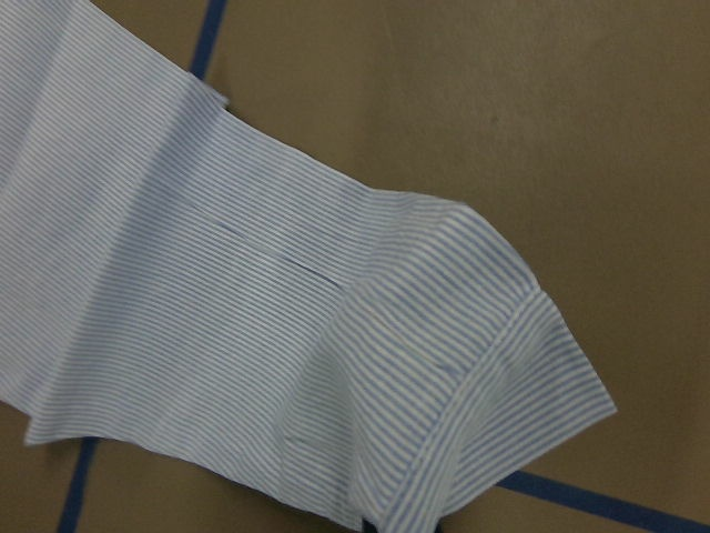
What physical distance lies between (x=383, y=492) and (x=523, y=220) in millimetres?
146

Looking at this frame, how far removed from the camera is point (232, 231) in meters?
0.26

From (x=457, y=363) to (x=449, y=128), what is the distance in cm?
12.6

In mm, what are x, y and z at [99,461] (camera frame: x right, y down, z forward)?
(-128, 98, 255)

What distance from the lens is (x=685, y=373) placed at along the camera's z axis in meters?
0.23

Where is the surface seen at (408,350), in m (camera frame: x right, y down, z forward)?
(0.019, 0.030, 0.182)

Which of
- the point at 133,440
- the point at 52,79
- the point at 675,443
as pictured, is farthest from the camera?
the point at 52,79

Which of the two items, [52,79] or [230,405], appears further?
[52,79]

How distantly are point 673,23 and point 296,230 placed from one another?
209mm

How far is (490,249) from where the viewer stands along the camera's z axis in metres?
0.20

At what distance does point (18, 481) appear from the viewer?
0.26m

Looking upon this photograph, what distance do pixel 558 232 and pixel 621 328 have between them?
53 mm

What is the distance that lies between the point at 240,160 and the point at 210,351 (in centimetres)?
9.7

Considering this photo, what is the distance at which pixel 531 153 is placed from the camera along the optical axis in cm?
24.9

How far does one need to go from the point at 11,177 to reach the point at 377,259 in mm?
203

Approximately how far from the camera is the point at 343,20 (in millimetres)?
263

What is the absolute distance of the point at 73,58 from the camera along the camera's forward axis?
27.5 centimetres

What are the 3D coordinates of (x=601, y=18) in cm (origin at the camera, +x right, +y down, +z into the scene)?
(12.0, -12.1, 25.1)

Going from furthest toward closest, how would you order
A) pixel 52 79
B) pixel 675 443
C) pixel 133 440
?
pixel 52 79, pixel 133 440, pixel 675 443

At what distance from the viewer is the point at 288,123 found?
261mm

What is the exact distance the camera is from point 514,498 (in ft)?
0.78

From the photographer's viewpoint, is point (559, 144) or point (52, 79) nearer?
point (559, 144)

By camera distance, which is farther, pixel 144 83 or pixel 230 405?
pixel 144 83
